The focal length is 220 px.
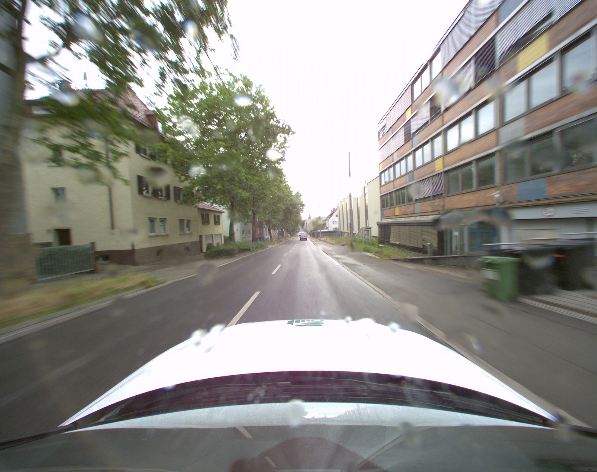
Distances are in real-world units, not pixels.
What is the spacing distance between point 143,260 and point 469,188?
2353cm

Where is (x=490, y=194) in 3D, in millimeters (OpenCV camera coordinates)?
(11587, -2437, 13775)

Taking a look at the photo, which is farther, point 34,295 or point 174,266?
point 174,266

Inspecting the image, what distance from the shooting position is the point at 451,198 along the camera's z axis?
17.4 metres

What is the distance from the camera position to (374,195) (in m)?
35.5

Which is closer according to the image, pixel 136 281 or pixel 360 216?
pixel 136 281

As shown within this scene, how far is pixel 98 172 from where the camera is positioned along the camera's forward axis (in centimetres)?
735

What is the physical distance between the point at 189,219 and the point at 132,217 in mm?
7726

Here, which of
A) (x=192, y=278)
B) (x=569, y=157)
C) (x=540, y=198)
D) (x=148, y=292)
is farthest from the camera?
(x=569, y=157)

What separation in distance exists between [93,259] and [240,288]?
11.1 m

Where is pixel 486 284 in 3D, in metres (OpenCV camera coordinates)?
(4.08, 1.10, 4.96)

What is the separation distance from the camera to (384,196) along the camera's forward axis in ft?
107

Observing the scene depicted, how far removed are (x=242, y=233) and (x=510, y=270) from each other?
137 feet

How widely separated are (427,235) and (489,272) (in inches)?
659

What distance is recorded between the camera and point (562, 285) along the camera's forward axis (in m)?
4.97

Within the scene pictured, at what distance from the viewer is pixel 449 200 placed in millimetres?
17668

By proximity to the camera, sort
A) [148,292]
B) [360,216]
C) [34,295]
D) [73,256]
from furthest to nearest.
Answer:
[360,216] > [73,256] > [148,292] > [34,295]

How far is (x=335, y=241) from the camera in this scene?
1308 inches

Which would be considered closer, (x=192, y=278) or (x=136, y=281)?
(x=136, y=281)

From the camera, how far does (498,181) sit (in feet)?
43.0

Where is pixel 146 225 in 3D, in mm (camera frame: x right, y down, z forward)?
(-11518, -686, 16478)

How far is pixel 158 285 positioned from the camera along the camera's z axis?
23.0 feet

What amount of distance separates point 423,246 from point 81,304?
22574 millimetres
